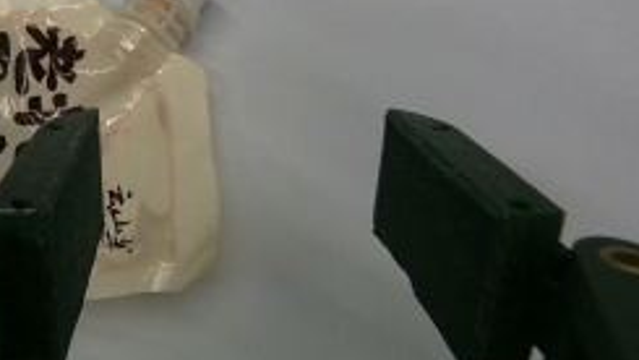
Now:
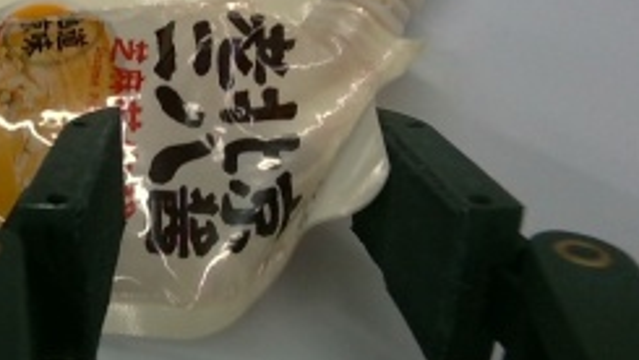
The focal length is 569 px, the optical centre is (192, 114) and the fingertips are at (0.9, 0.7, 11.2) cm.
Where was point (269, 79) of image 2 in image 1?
[60, 85]
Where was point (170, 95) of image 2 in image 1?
out of view
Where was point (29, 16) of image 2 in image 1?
out of view
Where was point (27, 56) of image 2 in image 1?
out of view
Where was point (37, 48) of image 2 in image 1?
out of view
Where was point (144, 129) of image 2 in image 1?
out of view
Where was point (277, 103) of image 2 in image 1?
[66, 107]
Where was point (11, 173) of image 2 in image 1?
out of view
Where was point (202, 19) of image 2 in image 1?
[1, 30]
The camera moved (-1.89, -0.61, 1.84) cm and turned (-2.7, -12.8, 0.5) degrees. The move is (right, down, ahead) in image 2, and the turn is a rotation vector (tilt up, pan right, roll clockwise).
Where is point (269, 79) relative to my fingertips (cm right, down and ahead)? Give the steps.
In image 1: (60, 85)
Lens distortion: small
With the camera's turn undone = (60, 85) rotated by (2.7, 12.8, -0.5) degrees = (189, 60)
Shift in x = 189 - 269 = -80 px
Pixels from centre = 189 - 192 = -3 px
Depth = (focal length · move right - pixels from centre · move ahead) / shift = (569 · (-1.89) - (-3) · 1.84) / (-80) = (-1075.41 - (-5.52)) / (-80) = -1069.89 / (-80) = 13.4 cm
Right of the camera = (x - centre x) · depth / focal length = (269 - 192) · 13.4 / 569 = 1.8 cm
Down from the camera = (y - centre y) · depth / focal length = (79 - 114) · 13.4 / 569 = -0.8 cm
Offset = (right, down, depth) - fingertips = (1.8, -0.8, 13.4) - (0.9, 0.7, 11.2) = (0.9, -1.5, 2.2) cm
If I closed now, would that point be between the fingertips? no
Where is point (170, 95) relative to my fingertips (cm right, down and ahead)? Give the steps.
In image 1: out of view, so can't triangulate
Estimated depth ≈ 12.9 cm
Right of the camera = (x - centre x) · depth / focal length = (170 - 192) · 12.9 / 569 = -0.5 cm
Down from the camera = (y - centre y) · depth / focal length = (95 - 114) · 12.9 / 569 = -0.4 cm
Offset = (right, down, depth) - fingertips = (-0.5, -0.4, 12.9) - (0.9, 0.7, 11.2) = (-1.4, -1.1, 1.7) cm
If I closed now, would that point be between the fingertips? no
